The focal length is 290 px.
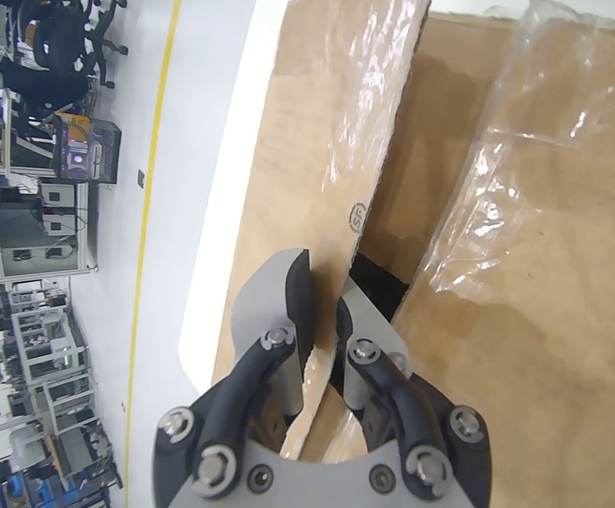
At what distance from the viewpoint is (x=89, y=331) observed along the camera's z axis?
3743mm

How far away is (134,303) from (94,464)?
314.6 cm

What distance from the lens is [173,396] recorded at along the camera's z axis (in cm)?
223.5

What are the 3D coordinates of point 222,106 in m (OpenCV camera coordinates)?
(-0.424, -0.740, 1.504)

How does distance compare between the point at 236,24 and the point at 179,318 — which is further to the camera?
the point at 179,318

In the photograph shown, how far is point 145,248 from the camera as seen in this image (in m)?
2.27

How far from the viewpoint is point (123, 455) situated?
3.54m

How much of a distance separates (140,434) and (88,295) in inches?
69.11

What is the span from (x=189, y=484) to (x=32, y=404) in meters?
5.22

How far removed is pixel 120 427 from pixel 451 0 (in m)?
4.67

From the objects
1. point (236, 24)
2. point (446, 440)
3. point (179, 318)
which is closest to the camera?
point (446, 440)

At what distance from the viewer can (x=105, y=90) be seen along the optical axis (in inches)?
99.49

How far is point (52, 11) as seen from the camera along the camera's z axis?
1980 millimetres

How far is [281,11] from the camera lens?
0.38 metres

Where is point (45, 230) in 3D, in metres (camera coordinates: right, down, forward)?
(-2.460, -0.226, 2.729)

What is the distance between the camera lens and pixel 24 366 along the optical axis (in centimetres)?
338.4

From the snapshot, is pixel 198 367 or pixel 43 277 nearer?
pixel 198 367

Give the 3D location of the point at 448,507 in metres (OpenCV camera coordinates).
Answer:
(0.027, 0.049, 0.049)

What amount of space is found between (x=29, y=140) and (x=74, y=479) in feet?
14.17

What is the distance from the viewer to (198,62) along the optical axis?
1.62 m

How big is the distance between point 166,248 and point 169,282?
0.24 meters

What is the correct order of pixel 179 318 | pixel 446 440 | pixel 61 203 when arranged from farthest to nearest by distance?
pixel 61 203 > pixel 179 318 > pixel 446 440

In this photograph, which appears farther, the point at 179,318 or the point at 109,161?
the point at 109,161
